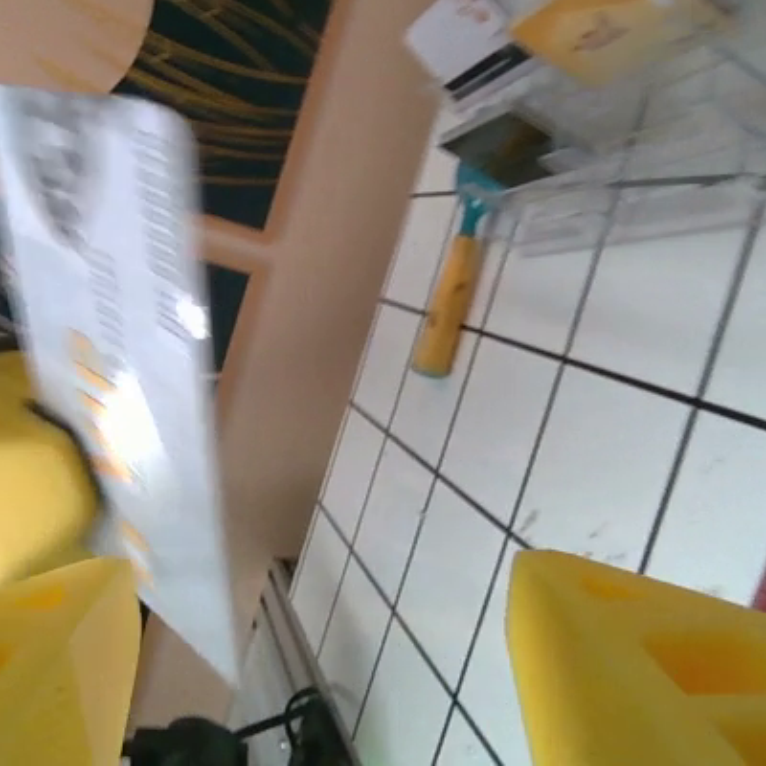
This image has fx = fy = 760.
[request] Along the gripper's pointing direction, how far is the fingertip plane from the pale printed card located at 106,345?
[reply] Around 2.6 centimeters forward.
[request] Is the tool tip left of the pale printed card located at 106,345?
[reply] nope
